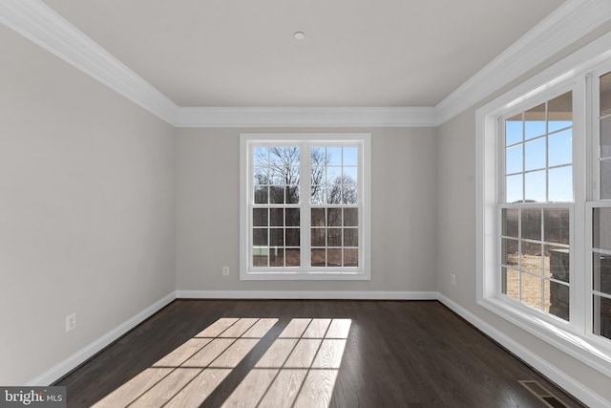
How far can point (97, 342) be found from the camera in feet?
9.16

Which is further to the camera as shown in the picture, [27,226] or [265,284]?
[265,284]

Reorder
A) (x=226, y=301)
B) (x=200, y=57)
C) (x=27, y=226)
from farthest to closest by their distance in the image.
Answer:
(x=226, y=301)
(x=200, y=57)
(x=27, y=226)

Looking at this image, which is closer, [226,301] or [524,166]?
[524,166]

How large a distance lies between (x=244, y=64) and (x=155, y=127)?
5.06 ft

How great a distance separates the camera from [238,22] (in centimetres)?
235

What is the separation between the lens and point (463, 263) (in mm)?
3723

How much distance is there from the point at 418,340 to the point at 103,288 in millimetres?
2943

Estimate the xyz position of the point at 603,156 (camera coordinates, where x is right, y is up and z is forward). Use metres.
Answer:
(1.97, 0.31, 2.13)

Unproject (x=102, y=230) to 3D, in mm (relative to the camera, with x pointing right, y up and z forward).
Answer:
(-1810, -238, 2885)

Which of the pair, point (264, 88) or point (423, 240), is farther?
point (423, 240)

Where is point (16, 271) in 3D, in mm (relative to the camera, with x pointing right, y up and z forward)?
(-1816, -426, 2033)

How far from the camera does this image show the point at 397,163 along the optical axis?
4.46 m

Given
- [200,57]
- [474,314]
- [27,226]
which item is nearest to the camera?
[27,226]

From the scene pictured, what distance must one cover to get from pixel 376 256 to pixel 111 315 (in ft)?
10.3

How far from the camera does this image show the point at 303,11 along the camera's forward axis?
222 cm

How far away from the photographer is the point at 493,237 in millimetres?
3307

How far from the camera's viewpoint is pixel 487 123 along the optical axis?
10.8 feet

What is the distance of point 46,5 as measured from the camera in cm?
213

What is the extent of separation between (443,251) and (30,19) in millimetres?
4578

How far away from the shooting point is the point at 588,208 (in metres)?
2.20

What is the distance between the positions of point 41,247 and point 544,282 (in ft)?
12.5

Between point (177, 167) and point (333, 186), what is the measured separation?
219cm
